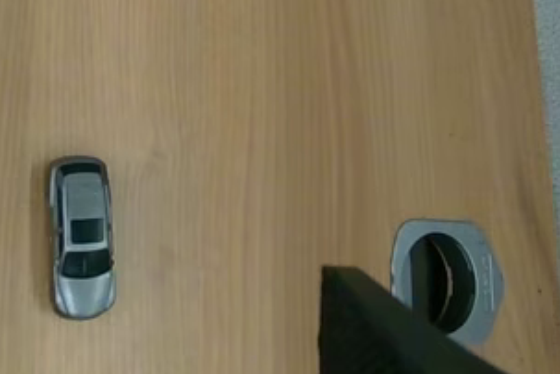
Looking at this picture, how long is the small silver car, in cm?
6.6 centimetres
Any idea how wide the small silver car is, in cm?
2.4 centimetres
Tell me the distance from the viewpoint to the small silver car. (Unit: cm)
30.0 centimetres
